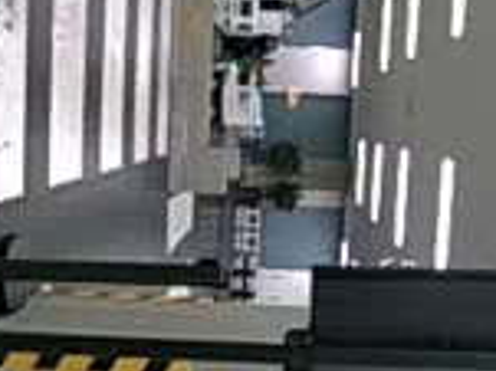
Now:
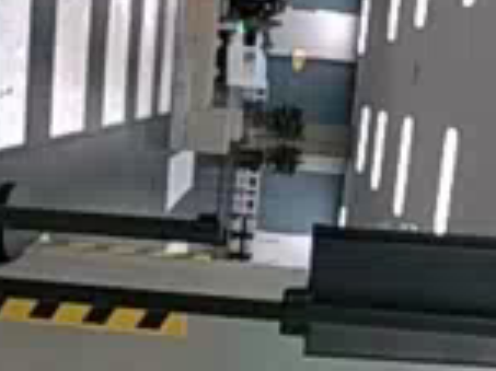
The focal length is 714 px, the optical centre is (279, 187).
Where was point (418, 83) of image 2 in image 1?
[413, 115]
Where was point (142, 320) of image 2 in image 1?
[146, 367]
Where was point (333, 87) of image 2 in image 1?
[329, 121]
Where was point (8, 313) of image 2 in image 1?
[11, 366]
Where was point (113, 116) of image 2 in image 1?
[111, 162]
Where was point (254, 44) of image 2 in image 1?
[248, 83]
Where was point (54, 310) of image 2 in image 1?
[57, 361]
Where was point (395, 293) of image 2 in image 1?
[396, 331]
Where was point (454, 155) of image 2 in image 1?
[452, 185]
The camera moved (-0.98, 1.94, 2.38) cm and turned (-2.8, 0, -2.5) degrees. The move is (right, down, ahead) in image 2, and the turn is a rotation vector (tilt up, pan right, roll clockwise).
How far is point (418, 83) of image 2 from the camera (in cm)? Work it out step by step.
Same point in image 1: (413, 115)
Lens distortion: small
With the camera's turn undone = (413, 115) rotated by (2.8, 0, 2.5) degrees = (418, 86)
Shift in y = 86 - 83 = 3 px, too small to triangulate
Estimated depth ≈ 823.5 cm
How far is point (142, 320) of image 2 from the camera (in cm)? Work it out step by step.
Same point in image 1: (146, 367)
Lens distortion: small
With the camera's turn undone = (146, 367) rotated by (2.8, 0, 2.5) degrees = (141, 324)
Shift in y = 324 - 320 = 4 px, too small to triangulate
Estimated depth ≈ 245.3 cm
